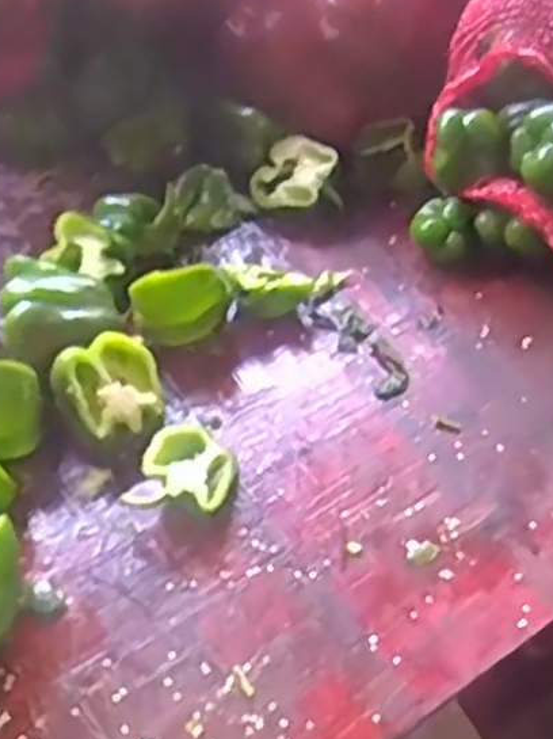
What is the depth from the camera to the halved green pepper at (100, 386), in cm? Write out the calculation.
Edge pixels: (107, 331), (107, 455)
Actual span across the line of sight ≈ 9.3 cm
Span in pixels = 455 - 331 = 124 px
Focal length ≈ 940 px
Depth = focal length · actual span / span in pixels = 940 · 9.3 / 124 = 70.5 cm
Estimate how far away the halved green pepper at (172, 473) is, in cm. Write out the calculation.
Edge pixels: (122, 494), (232, 494)
Actual span across the line of sight ≈ 8.0 cm
Span in pixels = 232 - 122 = 110 px
Depth = focal length · actual span / span in pixels = 940 · 8.0 / 110 = 68.4 cm
